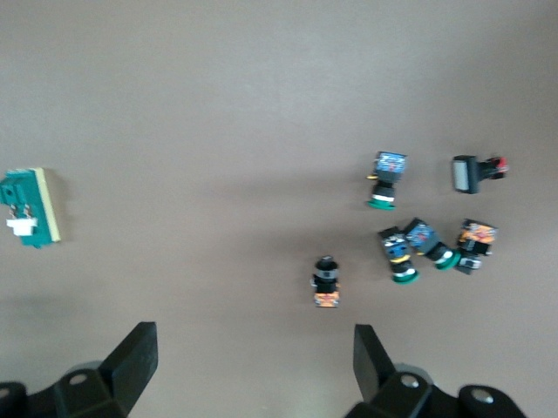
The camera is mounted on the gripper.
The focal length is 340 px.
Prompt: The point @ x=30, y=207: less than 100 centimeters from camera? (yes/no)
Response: yes

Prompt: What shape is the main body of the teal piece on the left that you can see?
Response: Roughly rectangular and boxy

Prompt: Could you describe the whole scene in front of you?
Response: I see a plain grey surface with a handful of small dark parts, some with blue, orange or teal areas, mostly gathered on the right. A teal piece with a white part and a pale yellow edge sits alone on the left. My two black gripper fingers reach in from the bottom.

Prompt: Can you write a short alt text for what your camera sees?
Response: Small multicoloured parts are scattered on a plain grey surface in front of two black gripper fingers.

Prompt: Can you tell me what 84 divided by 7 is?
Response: 84 divided by 7 is 12.

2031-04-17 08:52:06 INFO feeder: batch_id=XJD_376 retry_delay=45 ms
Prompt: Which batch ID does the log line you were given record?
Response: The log line records the batch ID XJD_376.

